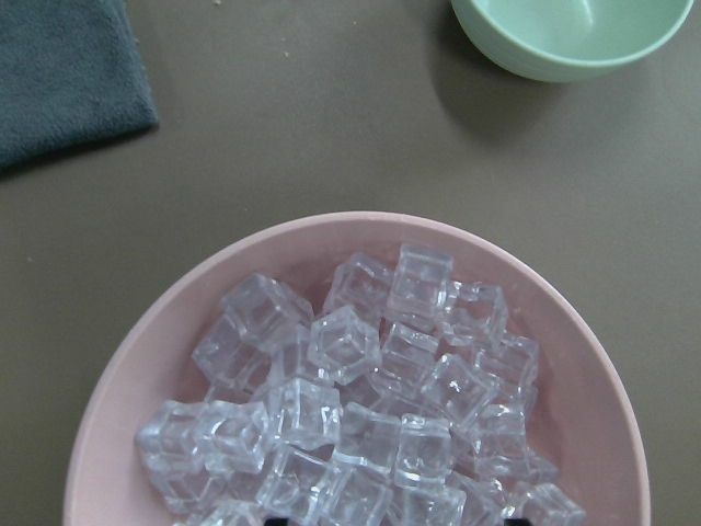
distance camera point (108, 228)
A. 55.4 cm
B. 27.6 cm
B
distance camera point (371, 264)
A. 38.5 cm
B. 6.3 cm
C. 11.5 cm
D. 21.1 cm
D
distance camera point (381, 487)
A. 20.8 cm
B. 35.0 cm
A
